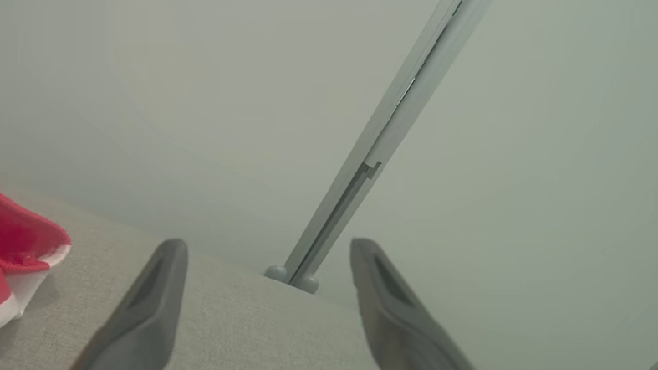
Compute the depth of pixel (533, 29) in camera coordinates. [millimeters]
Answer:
Around 713 mm.
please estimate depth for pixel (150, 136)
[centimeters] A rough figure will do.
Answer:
It's about 61 cm away.
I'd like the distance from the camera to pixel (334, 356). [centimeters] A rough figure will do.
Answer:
Close to 39 cm.
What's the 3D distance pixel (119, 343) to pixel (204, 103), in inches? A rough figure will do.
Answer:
Around 23 in, point to point.
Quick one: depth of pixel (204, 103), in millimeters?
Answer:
Looks like 618 mm.
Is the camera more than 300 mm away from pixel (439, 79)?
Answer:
Yes.
